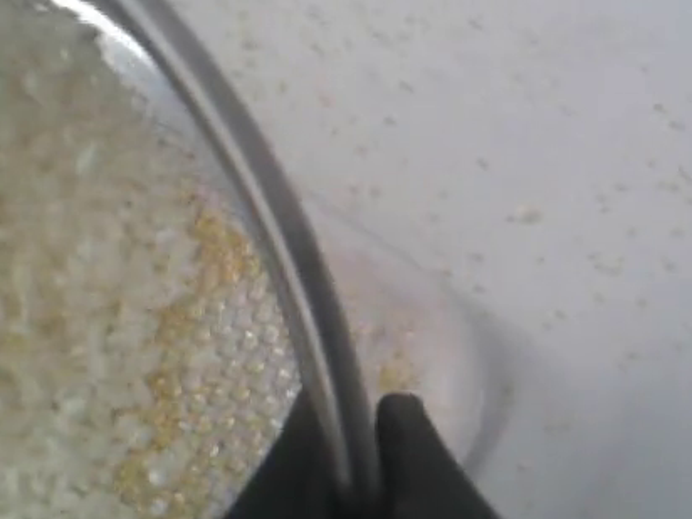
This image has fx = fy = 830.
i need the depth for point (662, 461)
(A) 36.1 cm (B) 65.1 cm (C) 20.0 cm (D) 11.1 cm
C
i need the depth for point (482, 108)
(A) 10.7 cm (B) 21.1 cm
B
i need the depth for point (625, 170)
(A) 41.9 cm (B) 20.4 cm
B
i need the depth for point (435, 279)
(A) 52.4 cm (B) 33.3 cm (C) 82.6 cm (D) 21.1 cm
D
